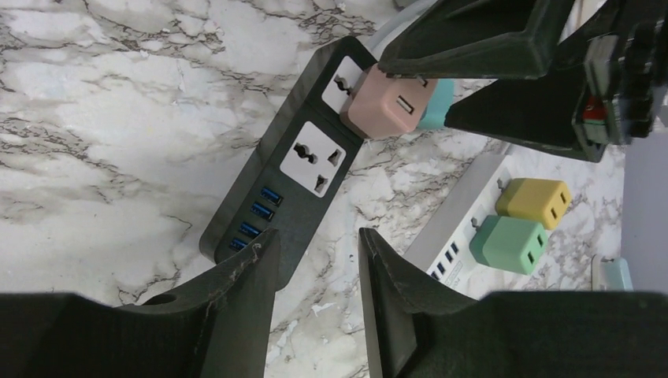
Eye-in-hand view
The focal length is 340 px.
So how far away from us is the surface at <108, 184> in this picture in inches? 6.7
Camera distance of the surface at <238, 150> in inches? 8.1
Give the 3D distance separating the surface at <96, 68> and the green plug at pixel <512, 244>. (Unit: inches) 11.5
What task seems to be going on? Robot grippers seem to be plugging chargers into power strips or unplugging them.
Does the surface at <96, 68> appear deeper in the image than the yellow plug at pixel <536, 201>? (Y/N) N
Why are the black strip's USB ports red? They're blue, not red.
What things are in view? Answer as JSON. ["black power strip", "white power strip", "pink charger", "yellow charger", "green charger", "black grippers", "marble-patterned surface"]
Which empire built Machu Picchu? Machu Picchu was built by the Inca Empire.
